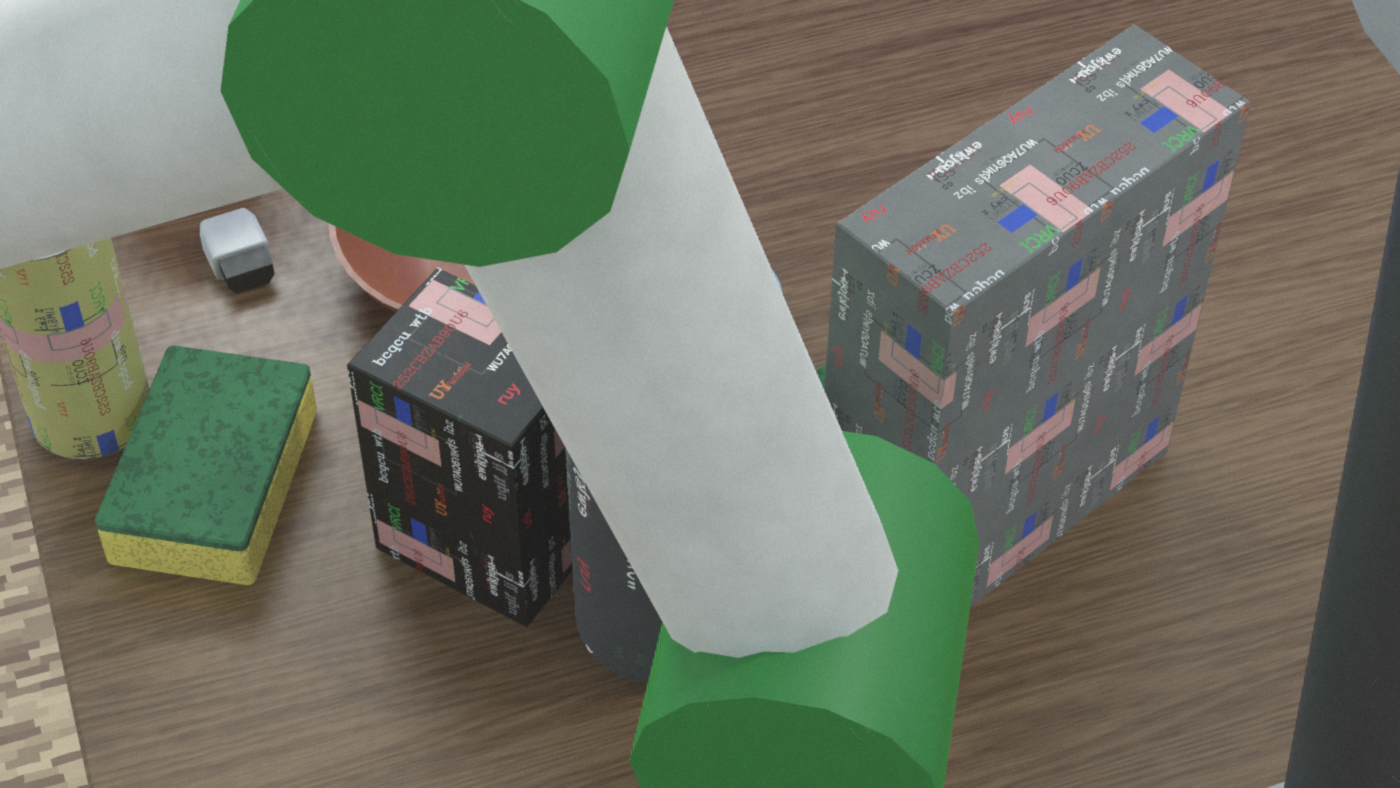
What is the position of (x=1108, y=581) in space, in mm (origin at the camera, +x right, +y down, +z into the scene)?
(171, 78, 1036)

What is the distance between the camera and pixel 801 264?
3.776ft

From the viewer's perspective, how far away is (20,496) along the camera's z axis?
2.235 metres

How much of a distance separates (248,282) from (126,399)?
0.327 ft

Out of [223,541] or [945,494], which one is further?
[223,541]

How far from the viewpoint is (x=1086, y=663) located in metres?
1.010

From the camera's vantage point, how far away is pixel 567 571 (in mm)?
1033

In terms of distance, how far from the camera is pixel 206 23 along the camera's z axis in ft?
1.971

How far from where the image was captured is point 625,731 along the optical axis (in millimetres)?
988

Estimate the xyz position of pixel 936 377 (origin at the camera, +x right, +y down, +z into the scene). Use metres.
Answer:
(0.084, -0.006, 0.881)

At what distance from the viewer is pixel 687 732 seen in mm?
736

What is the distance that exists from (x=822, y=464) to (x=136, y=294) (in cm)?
53.4

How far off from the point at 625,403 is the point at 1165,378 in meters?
0.433

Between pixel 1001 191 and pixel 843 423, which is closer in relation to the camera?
pixel 1001 191

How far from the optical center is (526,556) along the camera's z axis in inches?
38.81

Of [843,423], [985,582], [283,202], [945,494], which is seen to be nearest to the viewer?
[945,494]

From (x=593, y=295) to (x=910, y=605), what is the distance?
17.9 centimetres
